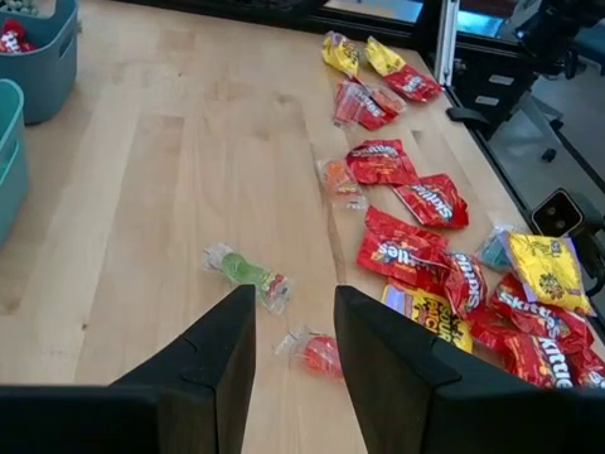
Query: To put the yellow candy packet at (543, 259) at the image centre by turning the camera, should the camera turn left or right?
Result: right
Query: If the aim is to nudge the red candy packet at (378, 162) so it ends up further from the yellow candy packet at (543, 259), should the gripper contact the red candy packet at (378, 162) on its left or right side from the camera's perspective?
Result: right
